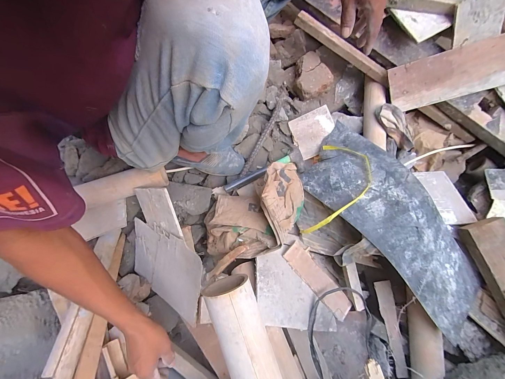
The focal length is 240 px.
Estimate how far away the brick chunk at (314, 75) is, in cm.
73.8
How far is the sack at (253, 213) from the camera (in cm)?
56.8
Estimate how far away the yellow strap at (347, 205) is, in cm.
59.7
